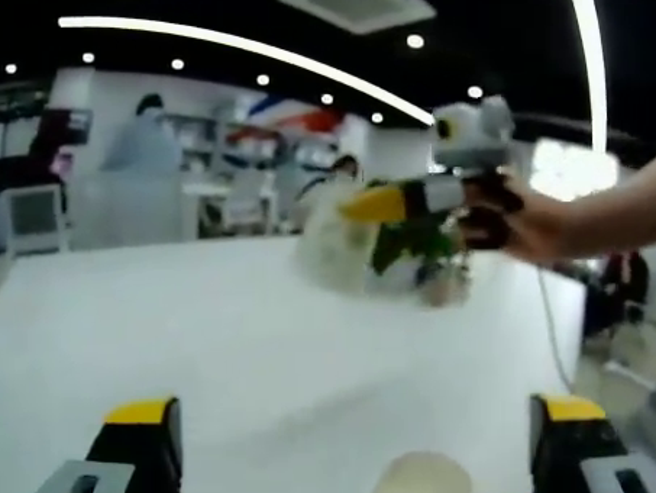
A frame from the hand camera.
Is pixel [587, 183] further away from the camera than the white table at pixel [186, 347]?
Yes
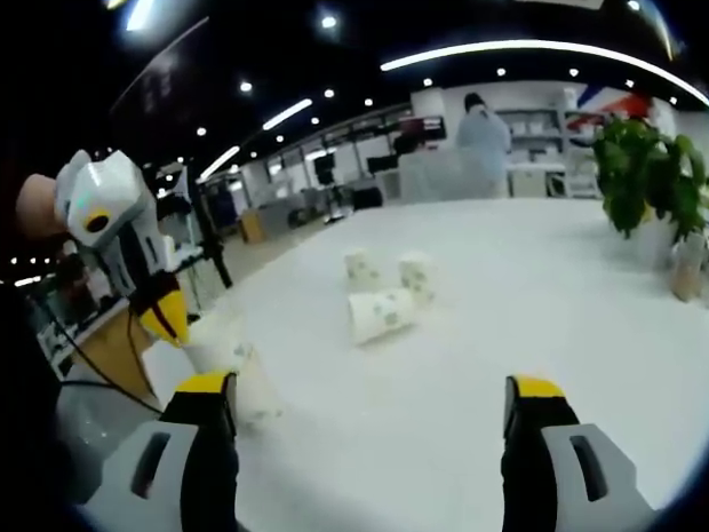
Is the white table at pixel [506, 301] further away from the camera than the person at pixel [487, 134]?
No
